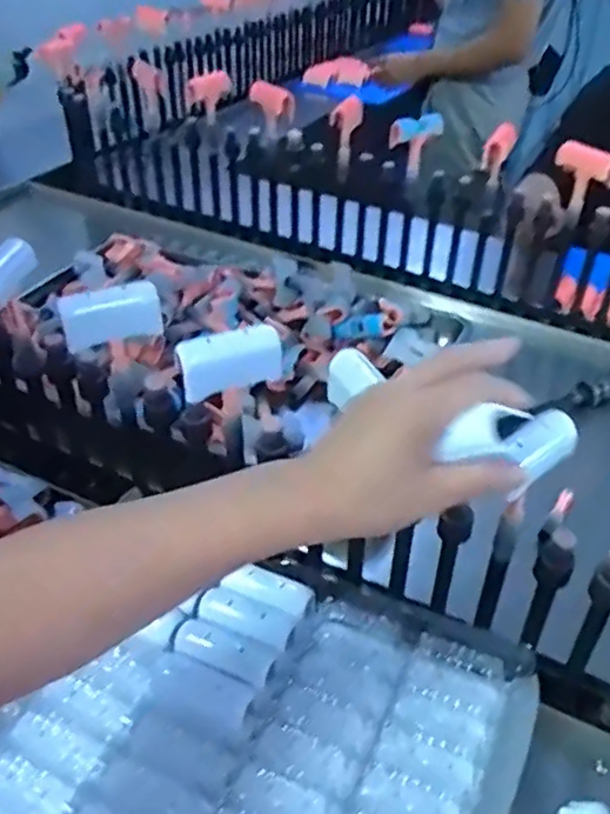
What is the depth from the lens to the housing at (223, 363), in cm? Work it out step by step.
Edge pixels: (181, 374), (281, 344)
Actual size parallel to the image plane ≈ 7.8 cm
Size in pixels = √((281 - 181)² + (374 - 344)²) = 104 px
Focal length ≈ 720 px
Distance from the camera = focal length · actual size / size in pixels = 720 · 7.8 / 104 = 54.0 cm
